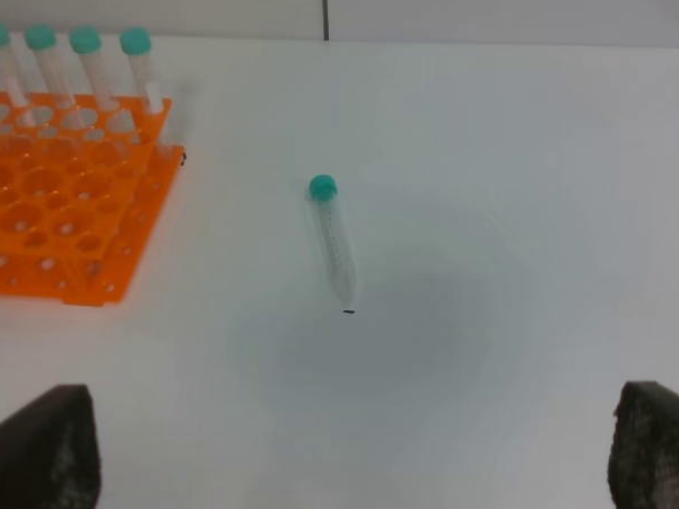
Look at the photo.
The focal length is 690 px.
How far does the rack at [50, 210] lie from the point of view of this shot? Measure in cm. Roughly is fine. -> Around 46 centimeters.
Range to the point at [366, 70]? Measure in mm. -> That's 640 millimeters.
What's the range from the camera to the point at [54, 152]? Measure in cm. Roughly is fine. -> 51 centimeters.
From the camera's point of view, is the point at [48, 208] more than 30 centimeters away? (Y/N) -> Y
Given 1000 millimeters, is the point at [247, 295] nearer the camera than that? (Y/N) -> Y
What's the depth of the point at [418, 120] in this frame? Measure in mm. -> Around 594 millimeters.
